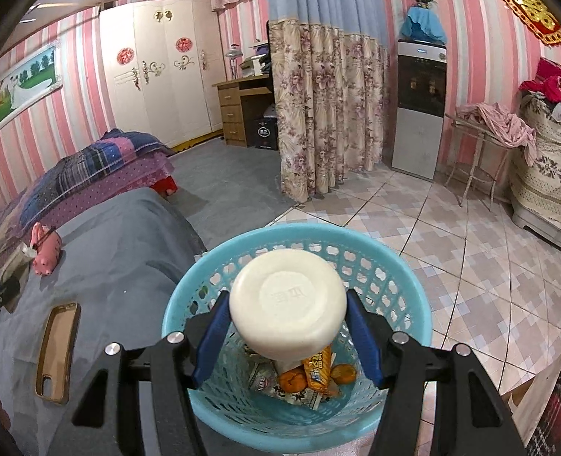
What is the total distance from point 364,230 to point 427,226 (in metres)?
0.36

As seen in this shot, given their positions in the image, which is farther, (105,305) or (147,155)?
(147,155)

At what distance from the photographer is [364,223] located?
108.6cm

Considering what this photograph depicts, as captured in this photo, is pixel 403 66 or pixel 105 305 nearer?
pixel 105 305

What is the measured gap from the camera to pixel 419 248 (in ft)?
2.96

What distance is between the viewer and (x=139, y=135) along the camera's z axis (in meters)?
1.11

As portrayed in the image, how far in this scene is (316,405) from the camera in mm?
250

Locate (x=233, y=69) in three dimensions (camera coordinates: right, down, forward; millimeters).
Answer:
(-590, -1942, 2267)

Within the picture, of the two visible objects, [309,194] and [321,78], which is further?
[309,194]

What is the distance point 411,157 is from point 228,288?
1.65 m

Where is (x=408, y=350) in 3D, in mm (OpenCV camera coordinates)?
(45, 43, 62)

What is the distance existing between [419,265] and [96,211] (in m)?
1.11

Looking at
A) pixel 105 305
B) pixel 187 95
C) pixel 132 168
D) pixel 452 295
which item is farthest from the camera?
pixel 187 95

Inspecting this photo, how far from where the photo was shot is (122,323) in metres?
0.19

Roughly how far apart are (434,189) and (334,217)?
0.85 m

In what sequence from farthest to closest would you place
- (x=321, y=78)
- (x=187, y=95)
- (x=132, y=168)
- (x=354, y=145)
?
(x=187, y=95) → (x=354, y=145) → (x=132, y=168) → (x=321, y=78)

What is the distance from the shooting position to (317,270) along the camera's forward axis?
0.11m

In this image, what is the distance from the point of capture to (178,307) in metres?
0.20

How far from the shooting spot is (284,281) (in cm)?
11.1

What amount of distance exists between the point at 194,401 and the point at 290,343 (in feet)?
0.35

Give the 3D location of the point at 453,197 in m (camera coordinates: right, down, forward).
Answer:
(1.176, -0.218, 1.223)

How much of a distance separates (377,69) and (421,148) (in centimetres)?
64.1

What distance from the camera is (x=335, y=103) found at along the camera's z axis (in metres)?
1.02
